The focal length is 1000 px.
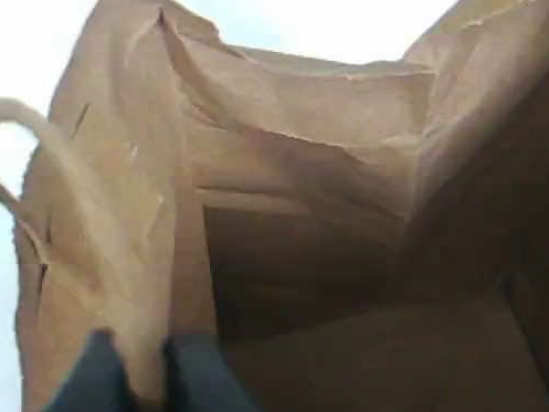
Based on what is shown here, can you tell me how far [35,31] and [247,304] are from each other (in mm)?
251

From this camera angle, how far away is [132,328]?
116mm

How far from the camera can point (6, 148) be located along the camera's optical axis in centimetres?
52.9

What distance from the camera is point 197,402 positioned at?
9.6 cm

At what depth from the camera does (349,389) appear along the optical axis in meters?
0.436

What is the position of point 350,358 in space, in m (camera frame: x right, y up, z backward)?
(0.032, -0.065, -0.440)

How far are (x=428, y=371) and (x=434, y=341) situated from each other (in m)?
0.013

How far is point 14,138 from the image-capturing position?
1.749 ft

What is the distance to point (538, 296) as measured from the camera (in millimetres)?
423

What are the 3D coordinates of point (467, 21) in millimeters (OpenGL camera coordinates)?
(47, 46, -256)

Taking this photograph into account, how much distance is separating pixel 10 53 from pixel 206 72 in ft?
1.113

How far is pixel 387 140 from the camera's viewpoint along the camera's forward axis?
0.281 m

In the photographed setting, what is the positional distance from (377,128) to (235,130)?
0.125 feet

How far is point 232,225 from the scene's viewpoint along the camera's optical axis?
33.4cm

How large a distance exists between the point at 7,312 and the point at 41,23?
0.594 feet

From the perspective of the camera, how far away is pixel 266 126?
0.900 ft

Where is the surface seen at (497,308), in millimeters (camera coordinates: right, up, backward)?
(95, -44, -452)
